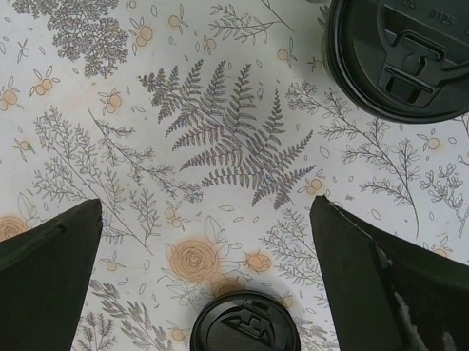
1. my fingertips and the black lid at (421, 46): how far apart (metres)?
approx. 0.124 m
